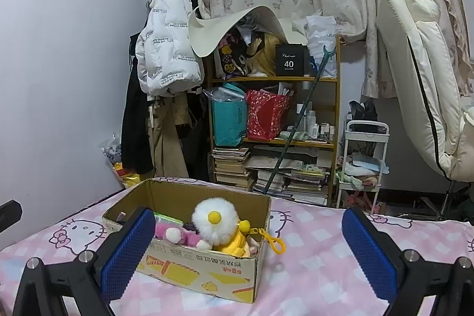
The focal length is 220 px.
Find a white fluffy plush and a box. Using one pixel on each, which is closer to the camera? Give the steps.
White fluffy plush: pixel (216, 234), depth ≈ 25.5 cm
Box: pixel (290, 56), depth ≈ 103.5 cm
Compare the depths: 25.5 < 103.5
Answer: white fluffy plush
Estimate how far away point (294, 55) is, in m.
1.031
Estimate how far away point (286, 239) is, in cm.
41.2
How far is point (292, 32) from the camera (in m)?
1.190
